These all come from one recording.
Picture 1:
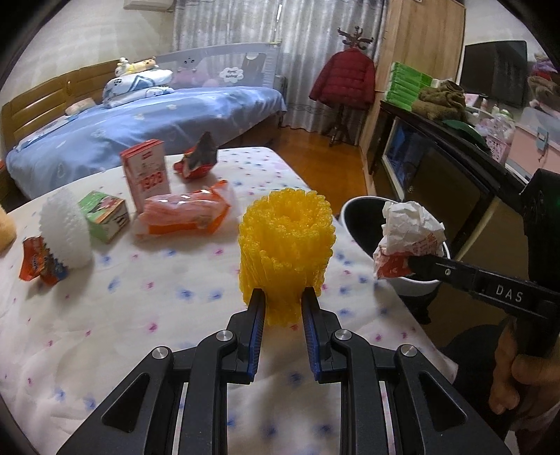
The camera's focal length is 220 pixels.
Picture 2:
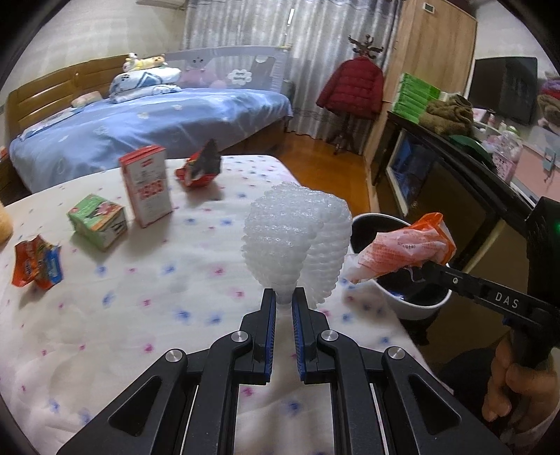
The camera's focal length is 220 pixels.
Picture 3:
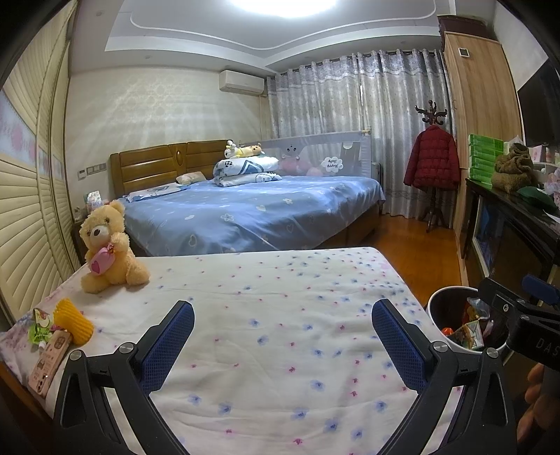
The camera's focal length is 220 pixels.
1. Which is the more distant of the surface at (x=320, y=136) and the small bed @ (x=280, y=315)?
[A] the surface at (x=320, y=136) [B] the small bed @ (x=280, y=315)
A
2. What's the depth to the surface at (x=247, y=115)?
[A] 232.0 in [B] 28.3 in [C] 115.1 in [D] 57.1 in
C
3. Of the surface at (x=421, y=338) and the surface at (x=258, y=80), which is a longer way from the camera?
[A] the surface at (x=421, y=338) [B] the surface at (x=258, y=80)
B
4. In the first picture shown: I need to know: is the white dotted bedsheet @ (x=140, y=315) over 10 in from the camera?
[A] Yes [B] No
B
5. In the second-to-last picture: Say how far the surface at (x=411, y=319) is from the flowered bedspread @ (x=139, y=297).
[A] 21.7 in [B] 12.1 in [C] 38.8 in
B
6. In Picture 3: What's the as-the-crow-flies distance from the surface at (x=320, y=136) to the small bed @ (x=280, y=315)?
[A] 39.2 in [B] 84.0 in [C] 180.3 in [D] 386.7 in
B
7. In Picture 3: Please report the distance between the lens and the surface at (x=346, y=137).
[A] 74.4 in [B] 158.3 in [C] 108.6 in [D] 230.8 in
A
